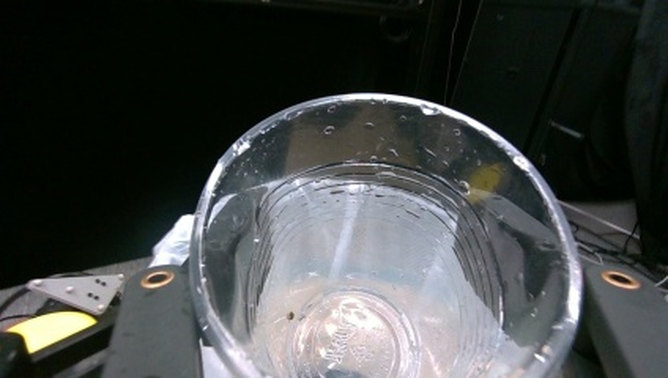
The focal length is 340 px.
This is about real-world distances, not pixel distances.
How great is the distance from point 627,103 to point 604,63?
0.37m

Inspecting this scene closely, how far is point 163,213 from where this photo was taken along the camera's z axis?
40.52 inches

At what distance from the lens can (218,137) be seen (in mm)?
1058

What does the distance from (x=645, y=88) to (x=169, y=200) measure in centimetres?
219.4

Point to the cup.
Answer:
(386,260)

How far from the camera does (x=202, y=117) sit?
39.62 inches

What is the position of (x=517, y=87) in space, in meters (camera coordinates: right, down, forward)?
(0.794, -0.441, 1.459)

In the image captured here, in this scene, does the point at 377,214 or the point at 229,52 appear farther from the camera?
the point at 229,52

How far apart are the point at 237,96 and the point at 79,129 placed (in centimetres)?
41.8

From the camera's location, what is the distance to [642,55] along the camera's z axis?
65.04 inches

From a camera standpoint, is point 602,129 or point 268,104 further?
point 602,129

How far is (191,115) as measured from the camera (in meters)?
0.98

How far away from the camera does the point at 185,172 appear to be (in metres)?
1.03

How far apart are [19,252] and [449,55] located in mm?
1630

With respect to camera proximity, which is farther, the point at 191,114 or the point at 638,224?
the point at 638,224

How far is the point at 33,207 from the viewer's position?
0.82 m

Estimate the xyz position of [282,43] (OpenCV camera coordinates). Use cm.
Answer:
(-15.8, -46.7, 108.5)

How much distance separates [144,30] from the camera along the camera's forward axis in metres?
0.84
